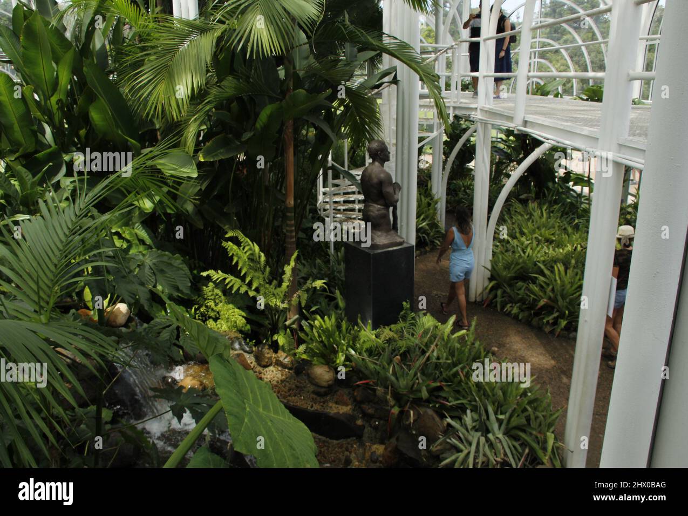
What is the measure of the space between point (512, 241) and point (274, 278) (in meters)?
3.60

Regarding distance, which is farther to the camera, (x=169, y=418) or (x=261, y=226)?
(x=261, y=226)

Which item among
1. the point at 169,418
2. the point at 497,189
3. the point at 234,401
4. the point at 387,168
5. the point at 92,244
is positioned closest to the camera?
the point at 234,401

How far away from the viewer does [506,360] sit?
519cm

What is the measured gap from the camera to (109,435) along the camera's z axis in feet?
10.6

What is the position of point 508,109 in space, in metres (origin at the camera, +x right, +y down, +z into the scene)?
(1.87, -1.69, 6.48)

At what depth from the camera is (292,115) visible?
4.98 metres

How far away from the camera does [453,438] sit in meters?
4.41

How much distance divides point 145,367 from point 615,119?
3889mm

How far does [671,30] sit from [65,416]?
248cm

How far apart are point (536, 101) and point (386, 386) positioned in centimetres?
471

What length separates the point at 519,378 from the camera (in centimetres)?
530

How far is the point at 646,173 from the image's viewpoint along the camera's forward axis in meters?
2.10

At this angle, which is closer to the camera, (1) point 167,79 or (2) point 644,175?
(2) point 644,175

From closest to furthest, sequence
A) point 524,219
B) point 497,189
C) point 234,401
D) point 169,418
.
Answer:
point 234,401
point 169,418
point 524,219
point 497,189

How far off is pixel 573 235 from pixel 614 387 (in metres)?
6.20

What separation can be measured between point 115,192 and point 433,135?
15.6ft

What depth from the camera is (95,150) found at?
574 cm

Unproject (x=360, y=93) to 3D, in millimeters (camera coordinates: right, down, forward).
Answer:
(151, -1543, 5333)

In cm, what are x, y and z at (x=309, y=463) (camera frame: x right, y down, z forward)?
(-11, 66, 182)

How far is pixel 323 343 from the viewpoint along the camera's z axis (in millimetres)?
5331

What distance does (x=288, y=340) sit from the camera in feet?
17.5
